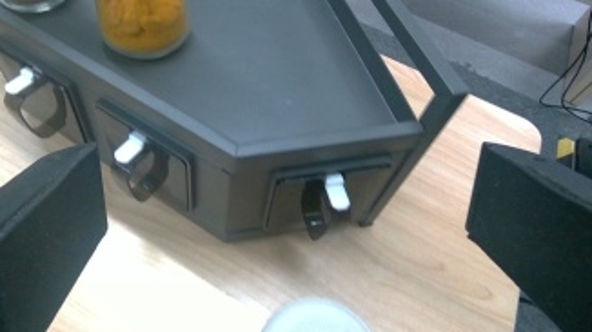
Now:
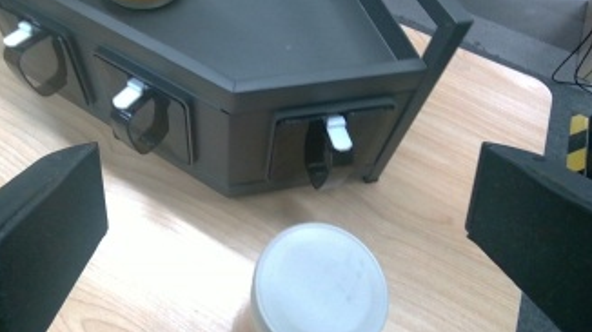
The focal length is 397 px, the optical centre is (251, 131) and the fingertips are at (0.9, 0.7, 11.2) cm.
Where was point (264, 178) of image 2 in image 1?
[261, 227]
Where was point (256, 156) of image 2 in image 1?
[255, 209]
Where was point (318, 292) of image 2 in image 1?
out of view
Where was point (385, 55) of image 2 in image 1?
[385, 116]
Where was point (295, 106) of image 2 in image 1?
[294, 166]
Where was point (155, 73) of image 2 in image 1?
[157, 129]
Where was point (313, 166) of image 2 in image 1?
[309, 215]
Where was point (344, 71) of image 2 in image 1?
[344, 135]
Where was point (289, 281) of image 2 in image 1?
out of view
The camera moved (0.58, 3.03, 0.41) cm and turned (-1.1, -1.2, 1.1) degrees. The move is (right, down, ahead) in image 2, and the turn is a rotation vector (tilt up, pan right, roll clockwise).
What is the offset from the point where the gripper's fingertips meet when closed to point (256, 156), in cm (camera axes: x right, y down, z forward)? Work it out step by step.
Same point in image 1: (255, 209)
Lens distortion: small
Corrected for the turn = (255, 209) rotated by (1.1, 1.2, -1.1) degrees = (265, 201)
Disparity in y = 201 - 156 = 45 px
Pixels from centre = 201 - 131 = 70 px
Depth = (focal length * move down - pixels from centre * move ahead) / disparity = (397 * 3.03 - 70 * 0.41) / 45 = (1202.91 - 28.7) / 45 = 1174.21 / 45 = 26.1 cm
Right of the camera = (x - centre x) * depth / focal length = (256 - 251) * 26.1 / 397 = 0.3 cm
Down from the camera = (y - centre y) * depth / focal length = (156 - 131) * 26.1 / 397 = 1.6 cm
From the fingertips = (right, down, depth) - fingertips = (0.3, 1.6, 26.1) - (0.9, 0.7, 11.2) = (-0.6, 0.9, 14.9) cm
Would the fingertips close on that exact spot? no
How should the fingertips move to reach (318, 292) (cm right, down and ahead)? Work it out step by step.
Same point in image 1: out of view, so can't triangulate
Depth: about 15.3 cm
Right of the camera = (x - centre x) * depth / focal length = (318 - 251) * 15.3 / 397 = 2.6 cm
Down from the camera = (y - centre y) * depth / focal length = (292 - 131) * 15.3 / 397 = 6.2 cm
From the fingertips = (right, down, depth) - fingertips = (2.6, 6.2, 15.3) - (0.9, 0.7, 11.2) = (1.7, 5.5, 4.1) cm
Would the fingertips close on that exact spot? no
